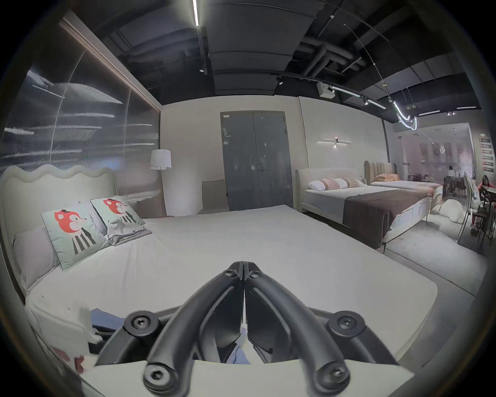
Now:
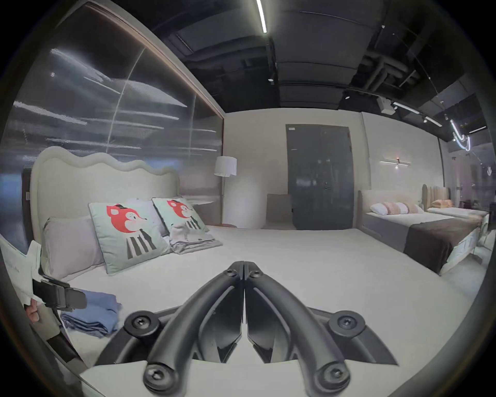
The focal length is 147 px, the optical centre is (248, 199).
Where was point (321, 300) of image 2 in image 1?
[216, 268]
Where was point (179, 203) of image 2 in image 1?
[114, 201]
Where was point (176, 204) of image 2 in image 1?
[111, 202]
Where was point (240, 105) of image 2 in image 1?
[177, 96]
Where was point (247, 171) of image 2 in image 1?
[183, 162]
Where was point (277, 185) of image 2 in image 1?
[213, 172]
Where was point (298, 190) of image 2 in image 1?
[234, 175]
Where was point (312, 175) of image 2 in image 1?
[248, 159]
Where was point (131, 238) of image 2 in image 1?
[75, 237]
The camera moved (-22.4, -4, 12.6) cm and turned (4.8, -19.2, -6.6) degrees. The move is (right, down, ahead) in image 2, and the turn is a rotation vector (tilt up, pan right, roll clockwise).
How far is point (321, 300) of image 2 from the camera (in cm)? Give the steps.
Same point in image 1: (216, 268)
Lens distortion: too large to triangulate
Estimated depth: about 37.1 cm
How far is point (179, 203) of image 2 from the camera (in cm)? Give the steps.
Same point in image 1: (114, 201)
Lens distortion: too large to triangulate
Estimated depth: about 114.8 cm
